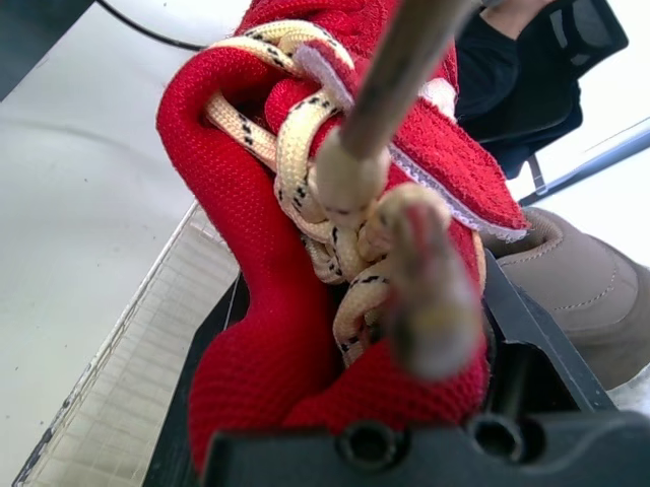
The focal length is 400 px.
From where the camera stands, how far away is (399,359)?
6.6 centimetres

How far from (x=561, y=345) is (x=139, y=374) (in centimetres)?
30.1

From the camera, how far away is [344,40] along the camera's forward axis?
78mm

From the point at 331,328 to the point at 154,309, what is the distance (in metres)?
0.293

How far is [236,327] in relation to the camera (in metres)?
0.063

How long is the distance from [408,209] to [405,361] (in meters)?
0.025

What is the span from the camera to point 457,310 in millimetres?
67

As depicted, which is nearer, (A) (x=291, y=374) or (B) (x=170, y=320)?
(A) (x=291, y=374)

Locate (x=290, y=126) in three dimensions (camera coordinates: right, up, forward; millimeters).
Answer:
(-6, 19, 65)

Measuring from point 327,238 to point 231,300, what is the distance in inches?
0.86

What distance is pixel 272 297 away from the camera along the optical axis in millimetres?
65

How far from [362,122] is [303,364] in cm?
4.0

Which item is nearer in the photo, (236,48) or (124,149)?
(236,48)

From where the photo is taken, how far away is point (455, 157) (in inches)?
2.69

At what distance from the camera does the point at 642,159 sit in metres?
0.944

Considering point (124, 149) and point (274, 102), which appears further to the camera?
point (124, 149)

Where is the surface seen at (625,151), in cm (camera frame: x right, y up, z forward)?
(75.3, 23.2, 97.6)

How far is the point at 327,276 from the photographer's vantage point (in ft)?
0.228

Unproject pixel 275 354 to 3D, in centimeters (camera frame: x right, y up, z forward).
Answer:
(-0.8, -1.7, 6.1)

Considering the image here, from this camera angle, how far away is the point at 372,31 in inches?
3.17
